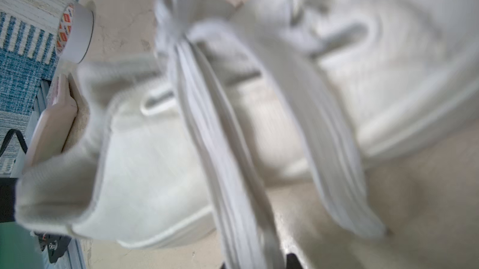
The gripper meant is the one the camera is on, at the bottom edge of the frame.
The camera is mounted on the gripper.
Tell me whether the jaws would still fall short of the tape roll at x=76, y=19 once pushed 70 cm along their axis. no
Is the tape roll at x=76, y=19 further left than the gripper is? yes
